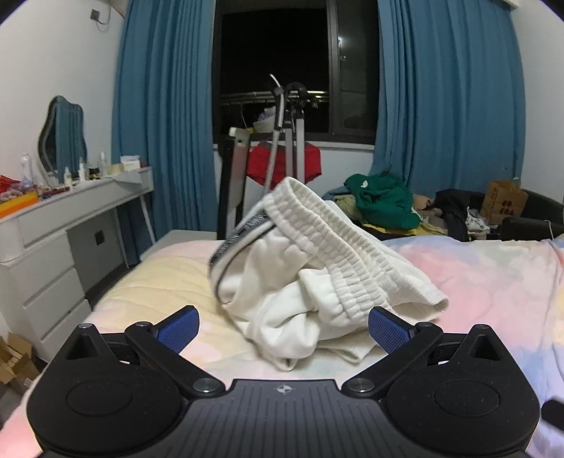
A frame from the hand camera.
At which pixel can you see a vanity desk, and how far away, in centimeters?
Answer: (71, 218), 100.3 centimeters
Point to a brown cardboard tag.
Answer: not in view
what depth is point (143, 72) at
Answer in centimeters. Just the number.
Answer: 161.0
For point (452, 161) and the pastel bed located at (494, 282), whose distance to the camera is larger?
Answer: point (452, 161)
